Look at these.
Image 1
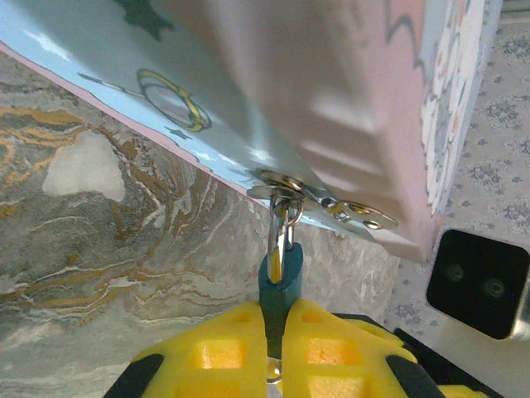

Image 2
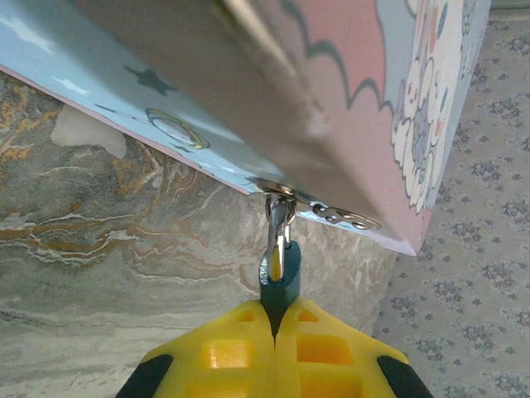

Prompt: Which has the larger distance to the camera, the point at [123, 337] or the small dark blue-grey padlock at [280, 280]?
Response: The point at [123, 337].

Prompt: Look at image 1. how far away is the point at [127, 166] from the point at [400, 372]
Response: 8.3 cm.

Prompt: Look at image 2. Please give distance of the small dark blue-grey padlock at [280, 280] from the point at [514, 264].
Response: 60.9 cm.

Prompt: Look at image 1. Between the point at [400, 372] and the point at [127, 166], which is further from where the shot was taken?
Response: The point at [127, 166].

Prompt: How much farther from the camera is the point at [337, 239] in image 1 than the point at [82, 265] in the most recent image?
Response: 17.1 cm.

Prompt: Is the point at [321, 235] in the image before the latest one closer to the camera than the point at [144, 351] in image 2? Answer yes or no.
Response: No.

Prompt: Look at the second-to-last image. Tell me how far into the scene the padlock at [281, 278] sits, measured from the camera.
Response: 8.6 cm.

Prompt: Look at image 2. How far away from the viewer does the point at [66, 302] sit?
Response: 9.9 cm.

